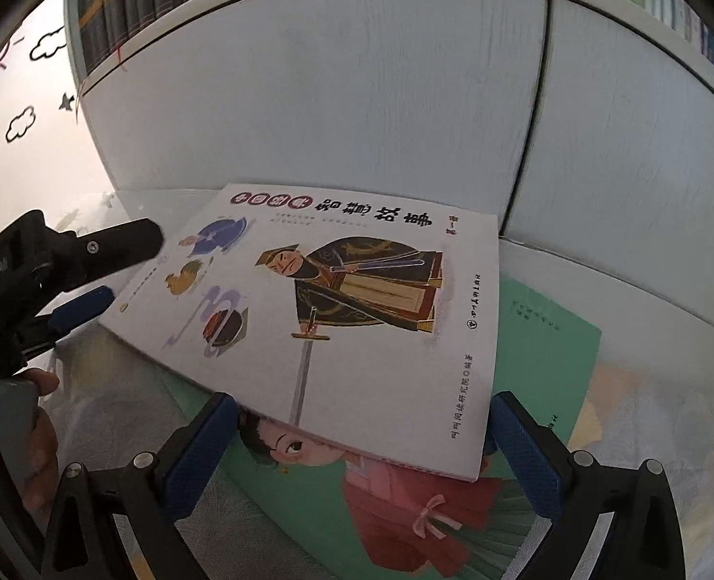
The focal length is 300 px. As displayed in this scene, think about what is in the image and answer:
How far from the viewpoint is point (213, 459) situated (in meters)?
0.08

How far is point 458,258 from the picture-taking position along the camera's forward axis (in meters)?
0.16

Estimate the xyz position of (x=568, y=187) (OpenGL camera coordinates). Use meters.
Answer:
(0.129, 0.064, -0.141)

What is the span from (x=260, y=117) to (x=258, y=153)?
0.109ft

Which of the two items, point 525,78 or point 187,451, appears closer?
point 187,451

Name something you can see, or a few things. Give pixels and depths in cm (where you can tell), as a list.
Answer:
- green book (540, 354)
- white book (337, 315): 14.2 cm

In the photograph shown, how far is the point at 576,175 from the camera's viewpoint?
0.13 meters

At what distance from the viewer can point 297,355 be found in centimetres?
12.9

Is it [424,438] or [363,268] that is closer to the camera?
[424,438]

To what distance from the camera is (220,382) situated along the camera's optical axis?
0.399 ft

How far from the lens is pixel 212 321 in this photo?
0.475 feet

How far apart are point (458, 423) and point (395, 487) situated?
35 millimetres

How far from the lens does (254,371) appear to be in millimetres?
125

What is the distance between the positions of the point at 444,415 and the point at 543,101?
16.5 cm

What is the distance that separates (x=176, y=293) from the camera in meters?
0.16

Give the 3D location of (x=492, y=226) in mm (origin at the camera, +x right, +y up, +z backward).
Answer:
(87, 42, -175)

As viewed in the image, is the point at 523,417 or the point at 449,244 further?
the point at 449,244

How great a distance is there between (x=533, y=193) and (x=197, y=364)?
0.701ft
